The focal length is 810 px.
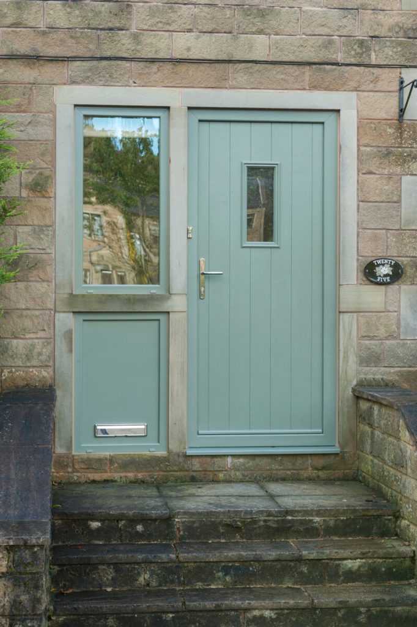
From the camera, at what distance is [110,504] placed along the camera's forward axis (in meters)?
5.00

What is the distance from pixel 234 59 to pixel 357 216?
55.6 inches

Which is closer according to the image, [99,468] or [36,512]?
[36,512]

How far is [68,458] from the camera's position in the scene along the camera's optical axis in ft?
18.4

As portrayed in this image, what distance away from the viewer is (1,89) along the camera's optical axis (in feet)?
18.2

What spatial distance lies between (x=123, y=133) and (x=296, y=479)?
2742 mm

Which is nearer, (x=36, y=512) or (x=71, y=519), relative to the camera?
(x=36, y=512)

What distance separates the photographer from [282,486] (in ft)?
18.2

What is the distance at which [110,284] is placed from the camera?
5695mm

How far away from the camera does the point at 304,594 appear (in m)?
4.46

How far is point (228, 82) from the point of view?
568cm

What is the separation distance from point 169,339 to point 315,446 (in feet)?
4.29

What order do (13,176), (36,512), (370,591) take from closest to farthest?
(36,512) < (370,591) < (13,176)

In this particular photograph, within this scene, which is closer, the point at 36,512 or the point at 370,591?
the point at 36,512

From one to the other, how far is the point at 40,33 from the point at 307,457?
351cm

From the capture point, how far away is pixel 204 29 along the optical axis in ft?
18.5

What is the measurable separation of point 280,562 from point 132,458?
1474mm

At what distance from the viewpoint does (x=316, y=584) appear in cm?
461

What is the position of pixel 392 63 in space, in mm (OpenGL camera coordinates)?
(1318, 1791, -5789)

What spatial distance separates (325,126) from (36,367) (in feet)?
8.74

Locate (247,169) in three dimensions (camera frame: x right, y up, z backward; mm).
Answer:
(284, 1038, -5816)

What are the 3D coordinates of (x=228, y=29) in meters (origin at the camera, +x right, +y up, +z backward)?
(0.14, 1.99, -5.67)

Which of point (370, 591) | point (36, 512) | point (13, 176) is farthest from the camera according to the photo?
point (13, 176)
